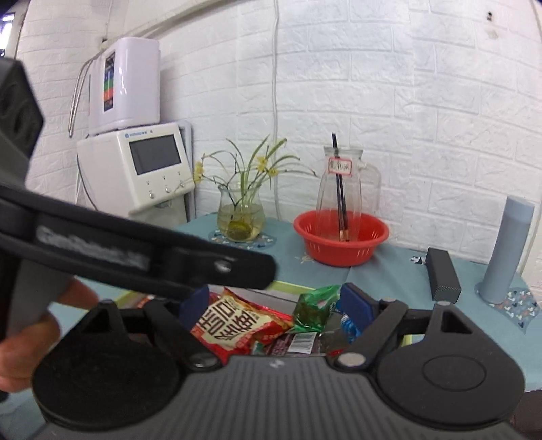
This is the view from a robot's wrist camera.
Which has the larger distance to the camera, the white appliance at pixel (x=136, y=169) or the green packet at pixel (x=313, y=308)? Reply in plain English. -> As for the white appliance at pixel (x=136, y=169) and the green packet at pixel (x=313, y=308), the farther away is the white appliance.
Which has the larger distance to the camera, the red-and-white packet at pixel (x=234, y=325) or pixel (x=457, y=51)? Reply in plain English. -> As for the red-and-white packet at pixel (x=234, y=325) and pixel (x=457, y=51), the farther away is pixel (x=457, y=51).
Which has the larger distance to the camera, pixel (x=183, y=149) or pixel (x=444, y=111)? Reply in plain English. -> As for pixel (x=183, y=149) and pixel (x=444, y=111), the farther away is pixel (x=183, y=149).
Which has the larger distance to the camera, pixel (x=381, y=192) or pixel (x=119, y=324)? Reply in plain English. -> As for pixel (x=381, y=192) and pixel (x=119, y=324), the farther away is pixel (x=381, y=192).
